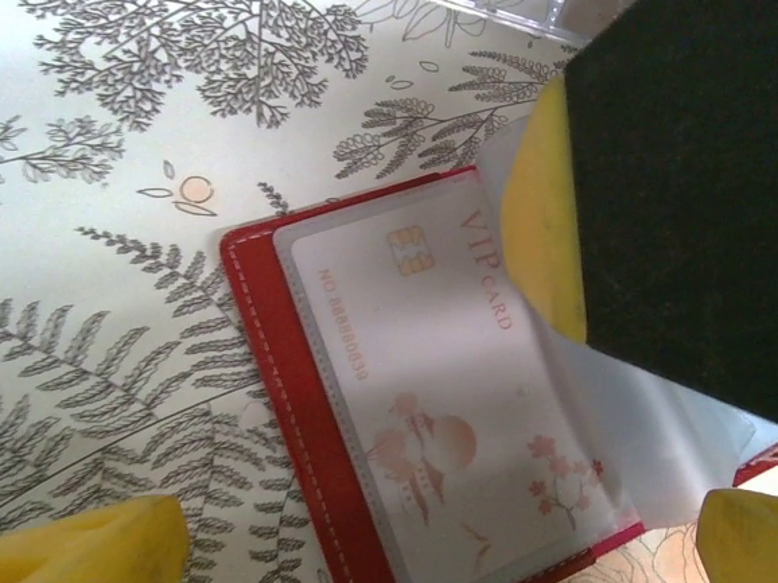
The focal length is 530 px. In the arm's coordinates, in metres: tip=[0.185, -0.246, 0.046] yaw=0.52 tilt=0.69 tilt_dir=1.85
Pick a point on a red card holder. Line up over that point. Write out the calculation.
Red card holder: at (288, 403)
Spot straight below the gripper: (423, 500)
Gap right in the picture ≈ -0.030 m
Gap up in the picture ≈ 0.022 m
Picture right, in the arm's axes = (cos(yaw), sin(yaw)) = (cos(0.52), sin(0.52)) = (0.868, 0.497)
Picture up, in the arm's axes = (-sin(yaw), cos(yaw)) = (-0.497, 0.868)
Move = gap right · picture right + gap up · picture up = -0.030 · (0.868, 0.497) + 0.022 · (-0.497, 0.868) = (-0.037, 0.004) m
Target = tip + move = (0.185, -0.246) + (-0.037, 0.004) = (0.148, -0.242) m
Distance to move = √((-0.037)² + 0.004²) = 0.037 m
Lined up already (within 0.02 m)? 0.037 ≥ 0.02, so no
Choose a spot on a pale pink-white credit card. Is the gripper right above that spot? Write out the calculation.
Pale pink-white credit card: at (444, 391)
Spot straight below the gripper: (423, 500)
Gap right in the picture ≈ 0.005 m
Gap up in the picture ≈ 0.025 m
Picture right, in the arm's axes = (cos(yaw), sin(yaw)) = (cos(0.52), sin(0.52)) = (0.868, 0.497)
Picture up, in the arm's axes = (-sin(yaw), cos(yaw)) = (-0.497, 0.868)
Move = gap right · picture right + gap up · picture up = 0.005 · (0.868, 0.497) + 0.025 · (-0.497, 0.868) = (-0.008, 0.024) m
Target = tip + move = (0.185, -0.246) + (-0.008, 0.024) = (0.177, -0.222) m
Distance to move = √((-0.008)² + 0.024²) = 0.025 m
Lined up (within 0.02 m)? 0.025 ≥ 0.02, so no
